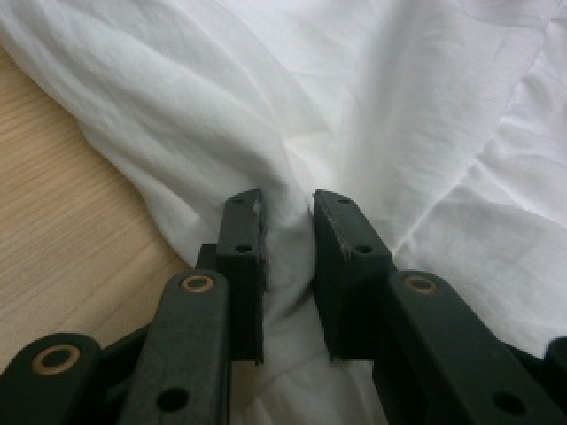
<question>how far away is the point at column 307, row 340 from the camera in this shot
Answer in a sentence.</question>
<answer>I'd say 3.6in.</answer>
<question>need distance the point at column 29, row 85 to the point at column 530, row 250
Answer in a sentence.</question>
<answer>I'd say 6.4in.</answer>
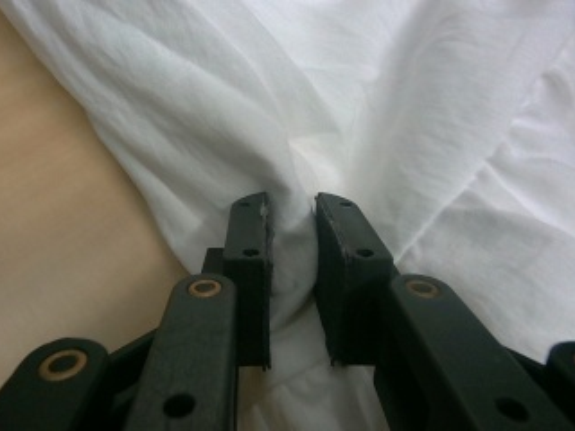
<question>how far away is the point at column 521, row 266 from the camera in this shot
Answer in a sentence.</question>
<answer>I'd say 4.7in.</answer>
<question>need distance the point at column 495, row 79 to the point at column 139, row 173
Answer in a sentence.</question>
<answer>I'd say 5.3in.</answer>
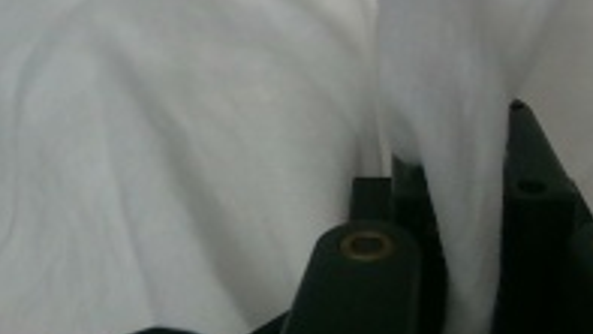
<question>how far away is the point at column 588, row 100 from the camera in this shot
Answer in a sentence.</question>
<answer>I'd say 6.5in.</answer>
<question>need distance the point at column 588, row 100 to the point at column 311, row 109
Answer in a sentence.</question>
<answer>I'd say 3.0in.</answer>
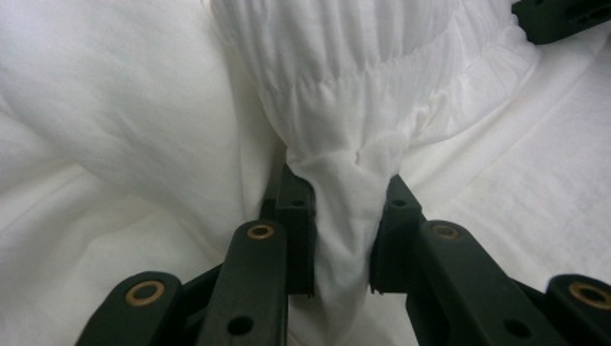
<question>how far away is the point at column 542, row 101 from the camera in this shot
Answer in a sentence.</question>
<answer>I'd say 5.8in.</answer>
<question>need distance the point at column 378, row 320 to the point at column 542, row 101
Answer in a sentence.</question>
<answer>I'd say 5.2in.</answer>
